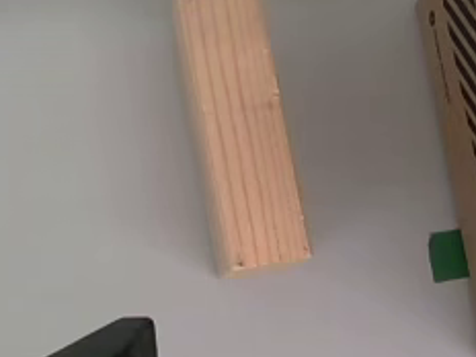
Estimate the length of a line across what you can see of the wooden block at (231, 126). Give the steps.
Real size ≈ 3.7 cm
Edge pixels: (196, 133), (281, 117)
Size in the image = √((281 − 196)² + (133 − 117)²) = 86 px
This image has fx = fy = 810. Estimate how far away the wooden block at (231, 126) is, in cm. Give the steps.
Distance = focal length × real size / size in the image = 810 × 3.7 / 86 = 34.8 cm
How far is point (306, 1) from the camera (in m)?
0.42
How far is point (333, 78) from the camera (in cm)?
41.9
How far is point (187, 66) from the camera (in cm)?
34.5
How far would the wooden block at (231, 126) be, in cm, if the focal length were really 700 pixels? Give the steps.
Distance = focal length × real size / size in the image = 700 × 3.7 / 86 = 30.1 cm
